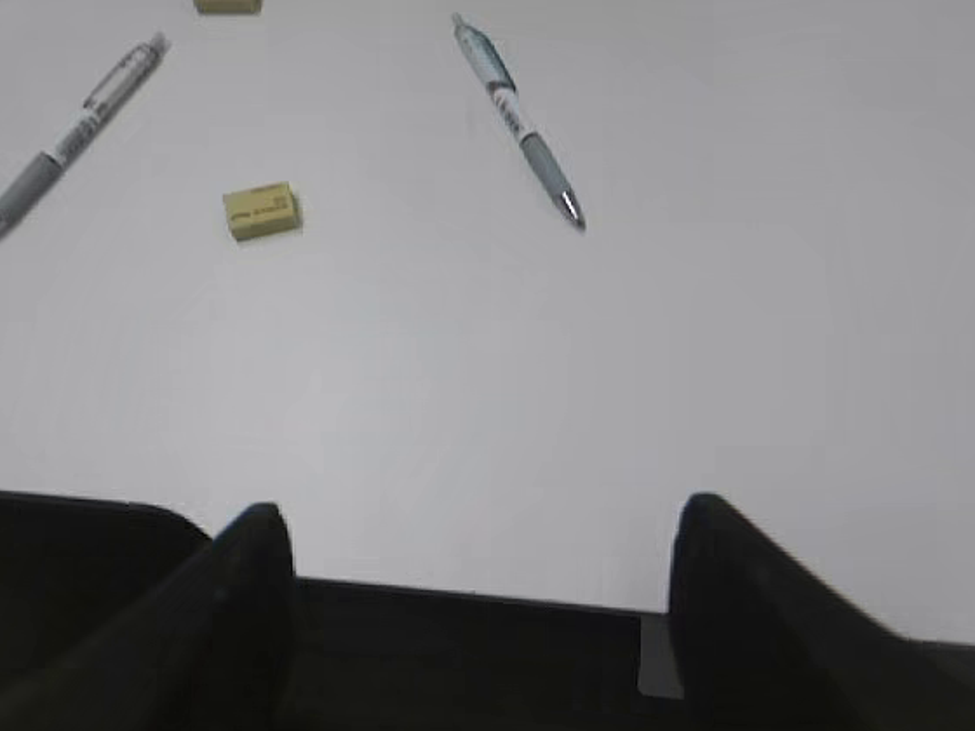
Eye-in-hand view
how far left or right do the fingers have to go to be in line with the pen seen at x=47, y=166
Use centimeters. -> 20.9 centimeters to the left.
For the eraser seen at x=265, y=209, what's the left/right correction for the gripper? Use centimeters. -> 9.9 centimeters to the left.
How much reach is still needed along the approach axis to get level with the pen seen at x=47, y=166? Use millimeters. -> 337 millimeters.
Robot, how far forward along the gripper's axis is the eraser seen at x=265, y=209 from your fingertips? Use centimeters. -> 30.8 centimeters.
